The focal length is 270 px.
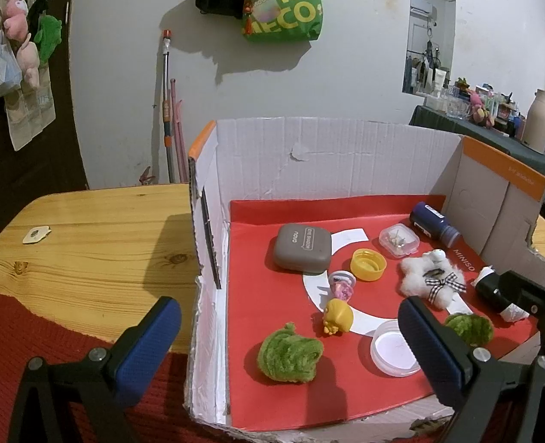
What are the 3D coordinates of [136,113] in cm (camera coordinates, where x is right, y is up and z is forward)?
(-70.2, 54.4, 113.6)

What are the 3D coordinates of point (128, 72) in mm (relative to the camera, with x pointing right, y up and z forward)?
(-721, 727, 1011)

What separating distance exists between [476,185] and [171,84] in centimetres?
121.6

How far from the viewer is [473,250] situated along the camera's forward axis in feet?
0.75

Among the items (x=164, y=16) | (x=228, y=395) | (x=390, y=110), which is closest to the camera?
(x=228, y=395)

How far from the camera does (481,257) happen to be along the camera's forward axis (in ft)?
0.73

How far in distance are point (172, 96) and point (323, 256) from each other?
115.5cm

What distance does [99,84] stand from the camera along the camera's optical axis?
1021 mm

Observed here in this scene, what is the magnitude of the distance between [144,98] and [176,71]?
212 millimetres

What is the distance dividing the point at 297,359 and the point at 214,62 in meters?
1.24

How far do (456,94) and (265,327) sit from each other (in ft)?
4.80

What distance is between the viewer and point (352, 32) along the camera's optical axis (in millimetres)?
951

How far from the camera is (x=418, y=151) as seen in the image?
25.1cm

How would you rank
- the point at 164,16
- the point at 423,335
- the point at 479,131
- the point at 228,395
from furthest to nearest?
the point at 164,16 > the point at 479,131 > the point at 228,395 > the point at 423,335

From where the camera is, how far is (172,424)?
111 mm

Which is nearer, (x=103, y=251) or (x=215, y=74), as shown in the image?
(x=103, y=251)

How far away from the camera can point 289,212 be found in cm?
26.9

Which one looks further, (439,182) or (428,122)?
(428,122)

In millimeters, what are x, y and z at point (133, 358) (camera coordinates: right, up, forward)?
(-45, -43, 67)

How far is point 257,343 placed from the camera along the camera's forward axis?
0.16 m

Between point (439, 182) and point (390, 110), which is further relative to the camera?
point (390, 110)

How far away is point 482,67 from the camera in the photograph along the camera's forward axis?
0.95m

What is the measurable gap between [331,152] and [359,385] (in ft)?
0.67
